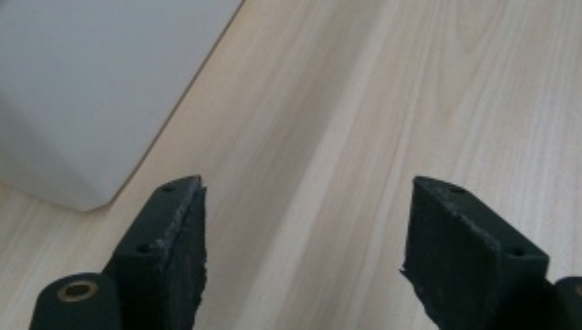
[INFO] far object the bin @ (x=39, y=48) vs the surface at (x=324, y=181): The surface at (x=324, y=181)
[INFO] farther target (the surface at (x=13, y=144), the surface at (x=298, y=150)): The surface at (x=298, y=150)
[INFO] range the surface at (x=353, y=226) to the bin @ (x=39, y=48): 12.4cm
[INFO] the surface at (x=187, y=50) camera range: 19.3cm
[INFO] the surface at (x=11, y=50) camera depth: 10.6cm
